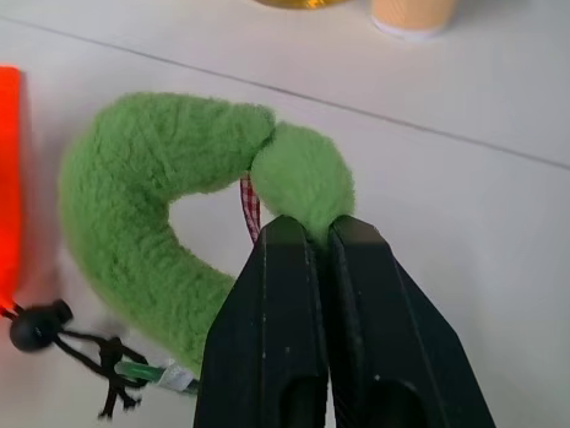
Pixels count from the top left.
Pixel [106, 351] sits 18.5 cm from the camera.
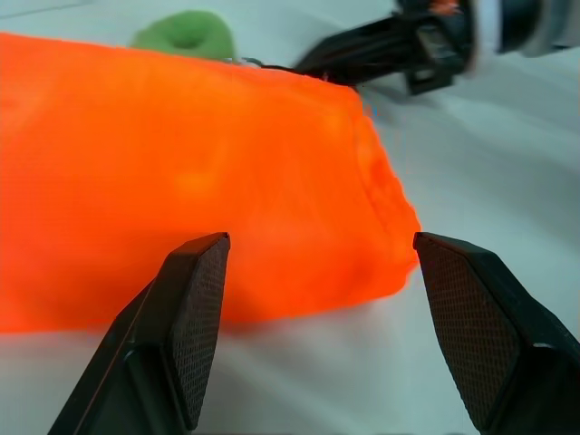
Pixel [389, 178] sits 15.2 cm from the camera.
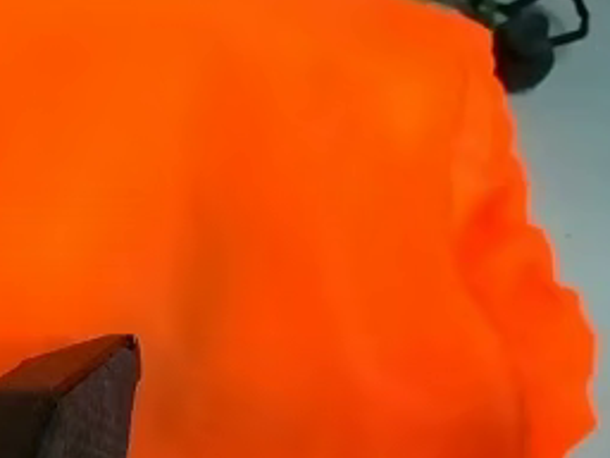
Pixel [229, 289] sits 12.4 cm from the camera.
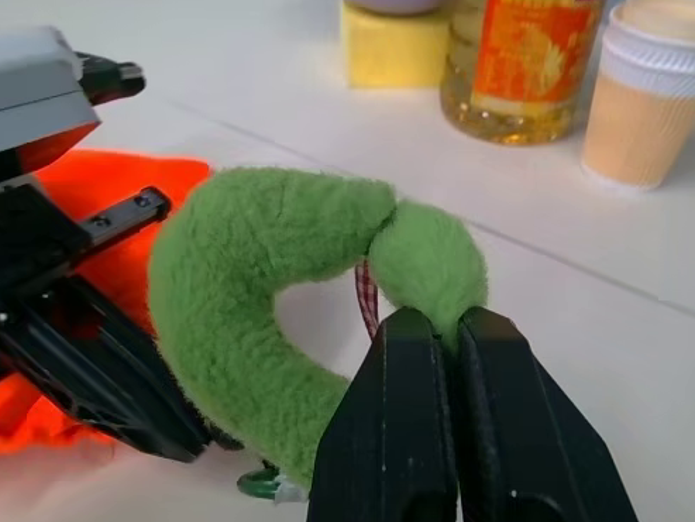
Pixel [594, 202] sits 33.1 cm from the camera.
